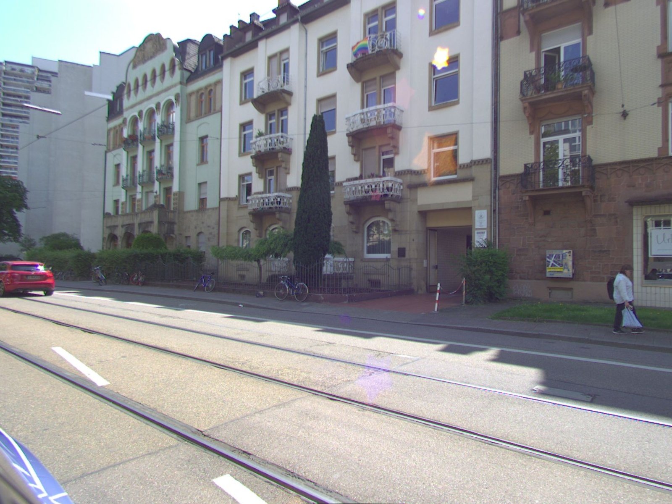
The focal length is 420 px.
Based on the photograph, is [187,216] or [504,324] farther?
[187,216]

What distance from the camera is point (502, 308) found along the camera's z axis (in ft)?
45.9

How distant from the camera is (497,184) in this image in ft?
57.3

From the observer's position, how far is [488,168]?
17.5 meters

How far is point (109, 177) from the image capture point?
42888mm

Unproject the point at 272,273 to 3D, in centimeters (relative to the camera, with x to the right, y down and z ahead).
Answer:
(-330, 111, 2230)

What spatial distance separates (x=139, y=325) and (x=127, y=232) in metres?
27.6

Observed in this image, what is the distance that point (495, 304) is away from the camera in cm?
1514

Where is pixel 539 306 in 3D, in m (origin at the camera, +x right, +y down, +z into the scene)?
(6.58, 1.70, 13.21)

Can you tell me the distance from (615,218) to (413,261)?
27.4 feet

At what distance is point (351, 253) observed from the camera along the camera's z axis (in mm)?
22069

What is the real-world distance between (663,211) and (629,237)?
1.31m

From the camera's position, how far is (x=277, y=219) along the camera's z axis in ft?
81.2

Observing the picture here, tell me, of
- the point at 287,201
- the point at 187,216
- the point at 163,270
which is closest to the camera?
the point at 287,201

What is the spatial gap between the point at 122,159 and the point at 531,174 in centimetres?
3650

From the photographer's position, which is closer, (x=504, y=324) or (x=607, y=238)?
(x=504, y=324)

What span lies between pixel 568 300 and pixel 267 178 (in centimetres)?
1877

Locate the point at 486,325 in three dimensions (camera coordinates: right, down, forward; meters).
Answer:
(3.95, 1.88, 10.81)

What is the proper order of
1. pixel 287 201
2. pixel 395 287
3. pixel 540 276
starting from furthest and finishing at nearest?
pixel 287 201
pixel 395 287
pixel 540 276

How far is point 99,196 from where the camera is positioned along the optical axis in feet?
159

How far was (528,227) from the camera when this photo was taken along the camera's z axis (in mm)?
16543

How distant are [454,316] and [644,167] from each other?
8.81 metres

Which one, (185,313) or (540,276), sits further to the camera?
(540,276)
